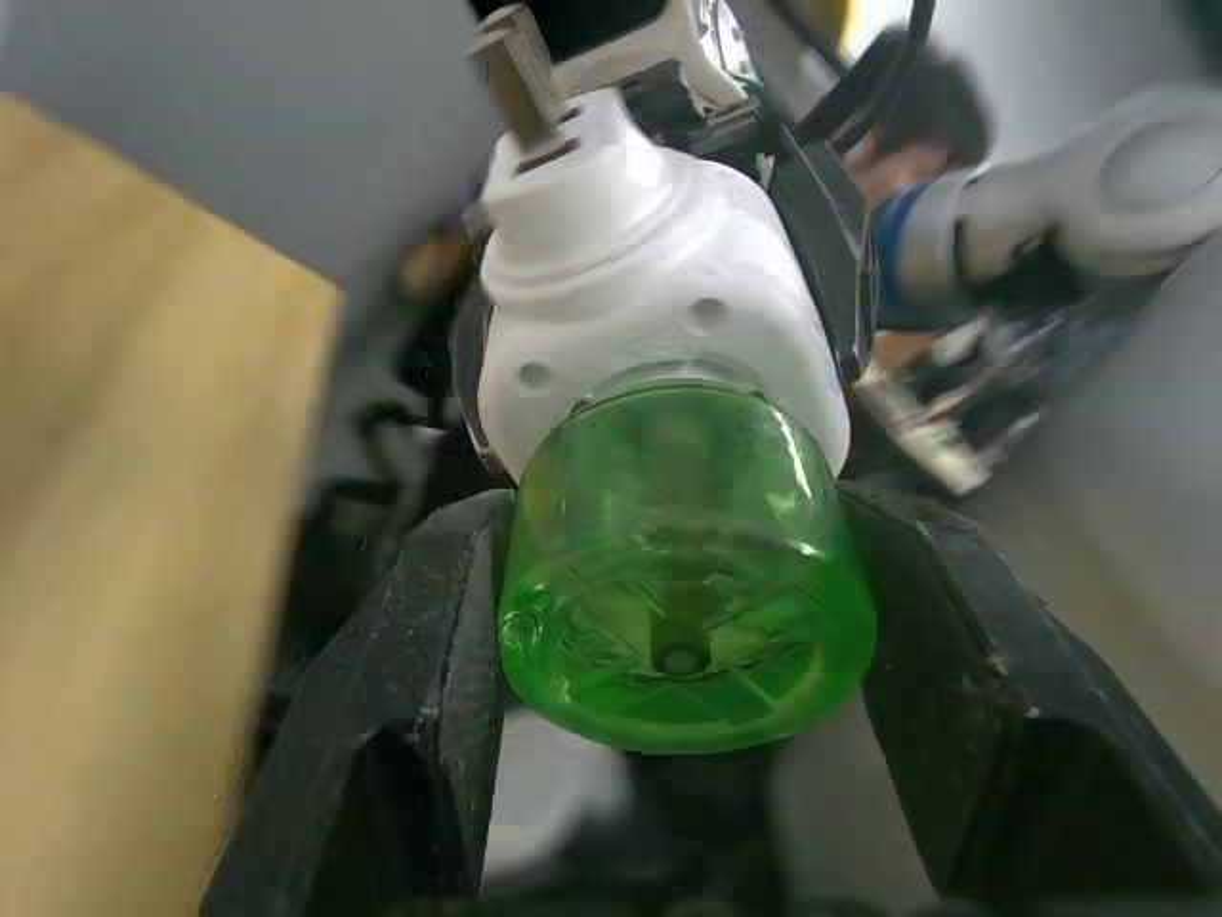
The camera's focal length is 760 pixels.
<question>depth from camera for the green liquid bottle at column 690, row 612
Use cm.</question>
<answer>8.0</answer>
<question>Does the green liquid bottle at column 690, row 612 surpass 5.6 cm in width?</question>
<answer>Nope</answer>
